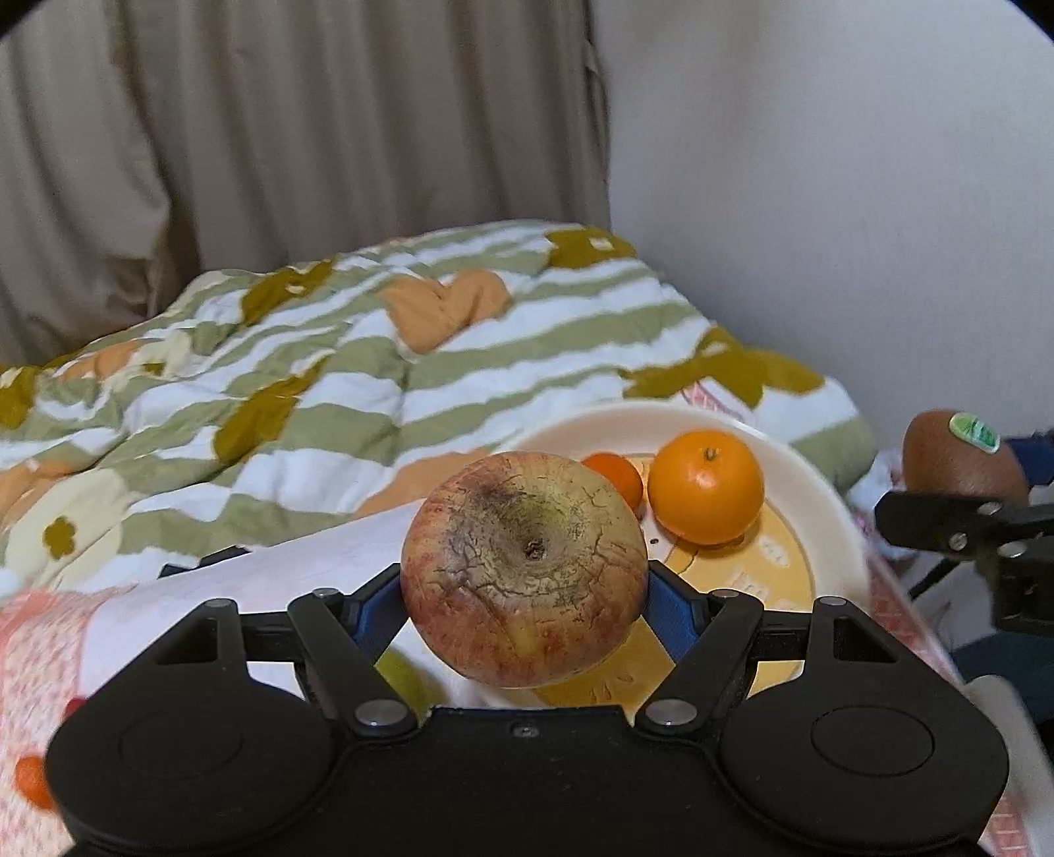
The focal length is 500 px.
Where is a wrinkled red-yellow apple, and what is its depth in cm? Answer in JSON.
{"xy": [524, 571], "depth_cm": 11.6}
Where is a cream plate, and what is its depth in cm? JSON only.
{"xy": [817, 508], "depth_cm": 22.4}
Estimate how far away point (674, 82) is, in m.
0.74
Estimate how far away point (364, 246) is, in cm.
118.6
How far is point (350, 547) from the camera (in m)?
0.26
